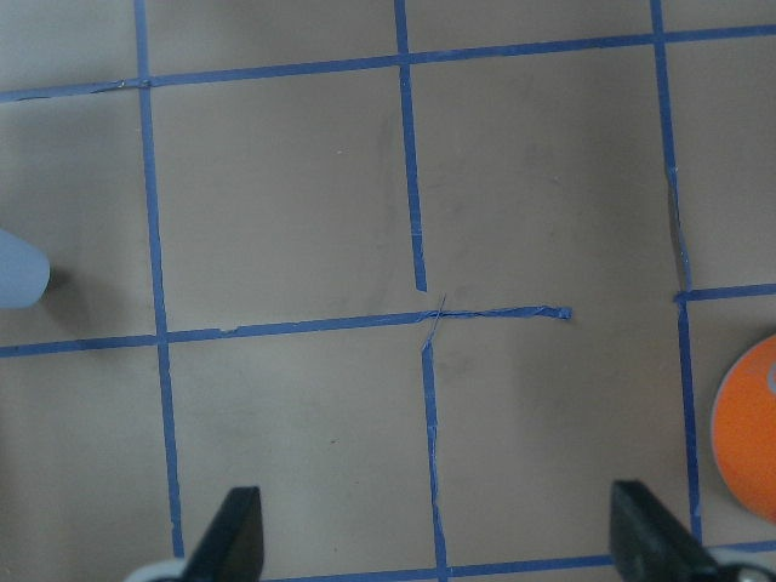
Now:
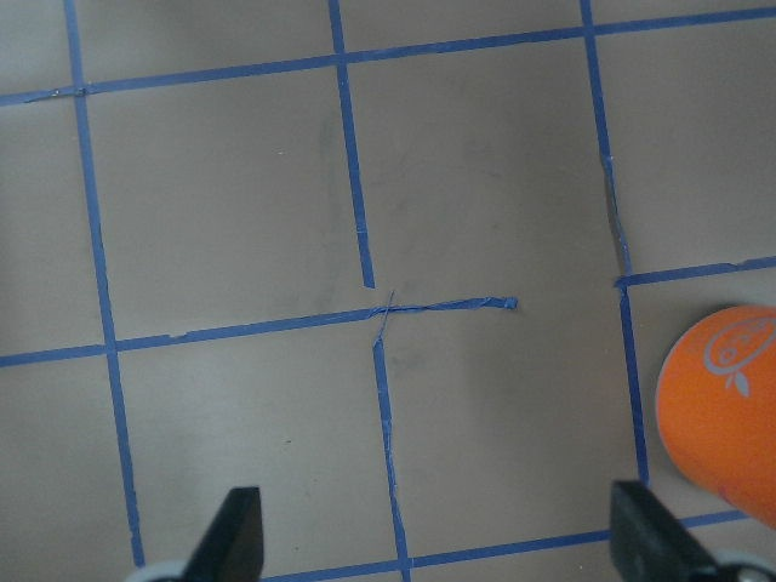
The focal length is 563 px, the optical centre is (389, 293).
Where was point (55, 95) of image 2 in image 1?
[120, 86]
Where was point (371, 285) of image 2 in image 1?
[423, 289]
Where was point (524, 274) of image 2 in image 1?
[580, 284]
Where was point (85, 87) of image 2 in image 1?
[150, 80]
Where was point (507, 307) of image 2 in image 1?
[561, 317]
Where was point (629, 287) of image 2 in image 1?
[689, 303]
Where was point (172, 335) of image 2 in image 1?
[223, 329]
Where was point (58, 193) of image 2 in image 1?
[118, 183]
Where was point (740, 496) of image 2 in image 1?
out of view
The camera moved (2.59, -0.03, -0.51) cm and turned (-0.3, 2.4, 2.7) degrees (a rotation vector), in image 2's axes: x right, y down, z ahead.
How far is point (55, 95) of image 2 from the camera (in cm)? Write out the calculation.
Match in image 1: (120, 86)
Lens distortion: small
With the camera's turn undone = (120, 86) rotated by (0.3, -2.4, -2.7) degrees = (80, 92)
Shift in x = 80 − 55 = 25 px
Pixels from centre = 80 − 389 = -309 px
Depth = (focal length × move right − pixels from centre × move ahead) / shift = (563 × 2.59 − (-309) × (-0.51)) / 25 = (1458.17 − 157.59) / 25 = 1300.58 / 25 = 52.0 cm
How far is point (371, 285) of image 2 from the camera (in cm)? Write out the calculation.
Match in image 1: (423, 289)
Lens distortion: small
With the camera's turn undone = (423, 289) rotated by (0.3, -2.4, -2.7) degrees = (399, 285)
Shift in x = 399 − 371 = 28 px
Pixels from centre = 399 − 389 = 10 px
Depth = (focal length × move right − pixels from centre × move ahead) / shift = (563 × 2.59 − 10 × (-0.51)) / 28 = (1458.17 − (-5.1)) / 28 = 1463.27 / 28 = 52.3 cm
